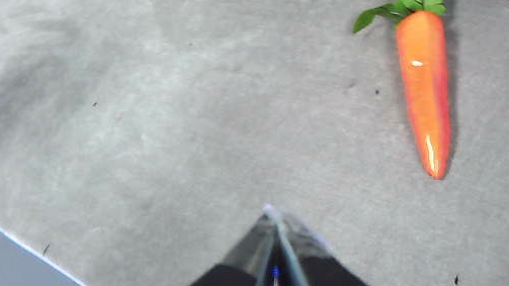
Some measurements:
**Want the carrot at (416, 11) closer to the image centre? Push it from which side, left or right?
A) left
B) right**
B

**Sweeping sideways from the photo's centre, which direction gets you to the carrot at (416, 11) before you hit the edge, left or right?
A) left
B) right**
B

